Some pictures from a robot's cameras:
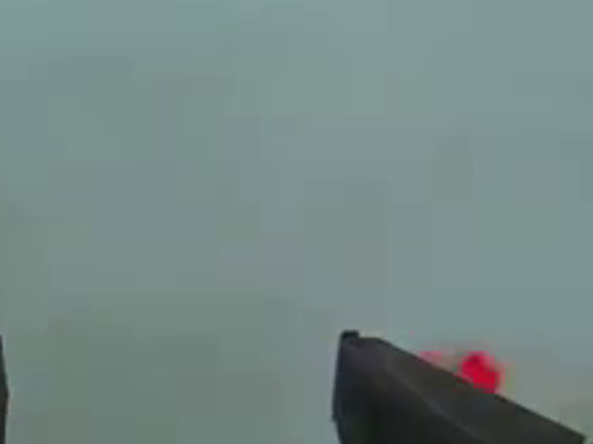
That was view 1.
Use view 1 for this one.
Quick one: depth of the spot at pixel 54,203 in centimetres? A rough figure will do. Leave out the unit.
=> 22
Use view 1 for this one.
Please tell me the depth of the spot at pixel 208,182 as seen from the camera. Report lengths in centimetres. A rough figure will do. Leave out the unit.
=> 23
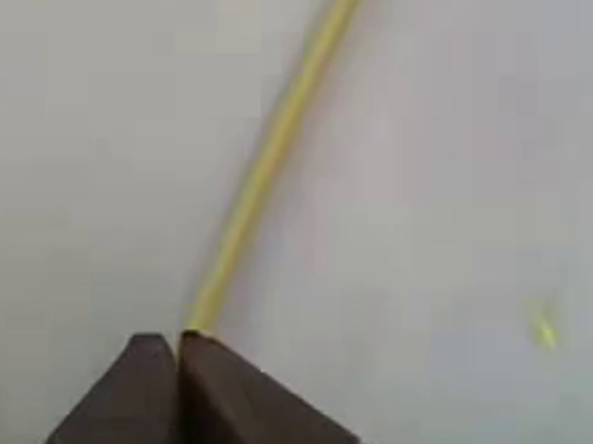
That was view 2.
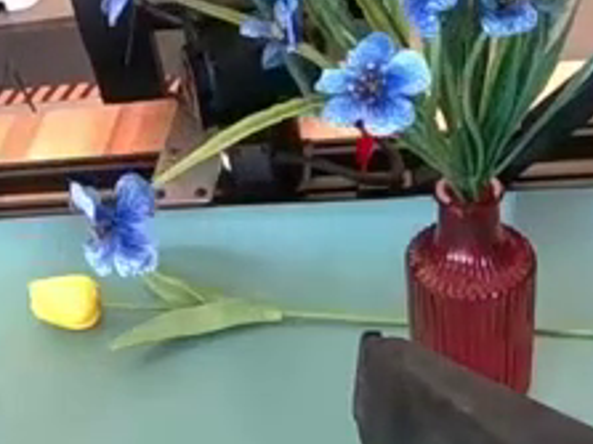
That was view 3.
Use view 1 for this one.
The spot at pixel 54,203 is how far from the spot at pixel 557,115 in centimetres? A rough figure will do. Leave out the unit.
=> 14
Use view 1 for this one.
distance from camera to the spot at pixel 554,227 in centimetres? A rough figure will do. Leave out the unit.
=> 26
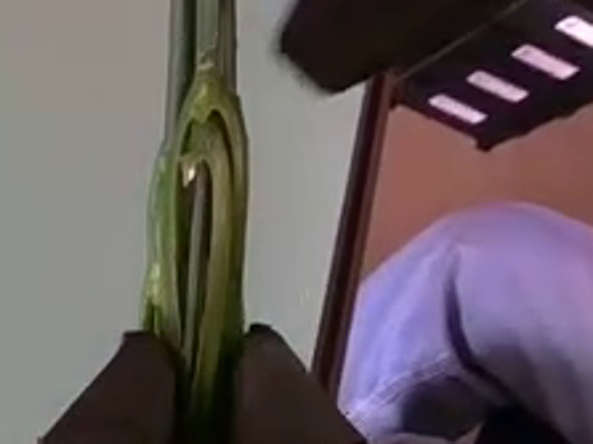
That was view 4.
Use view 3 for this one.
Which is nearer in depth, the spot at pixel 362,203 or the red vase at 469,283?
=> red vase at 469,283
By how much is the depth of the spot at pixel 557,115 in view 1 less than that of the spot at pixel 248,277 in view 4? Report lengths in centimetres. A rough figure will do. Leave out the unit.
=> 15
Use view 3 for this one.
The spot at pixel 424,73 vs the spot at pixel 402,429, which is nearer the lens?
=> spot at pixel 402,429
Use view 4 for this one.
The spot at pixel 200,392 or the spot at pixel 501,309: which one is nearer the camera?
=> spot at pixel 200,392
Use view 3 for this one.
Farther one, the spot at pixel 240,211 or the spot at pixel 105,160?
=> spot at pixel 105,160
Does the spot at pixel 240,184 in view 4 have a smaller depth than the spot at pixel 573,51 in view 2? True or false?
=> True.
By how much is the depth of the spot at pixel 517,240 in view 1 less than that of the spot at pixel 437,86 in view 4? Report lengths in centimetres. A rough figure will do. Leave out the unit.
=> 44
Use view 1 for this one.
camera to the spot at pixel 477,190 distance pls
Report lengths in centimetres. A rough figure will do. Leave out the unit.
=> 25
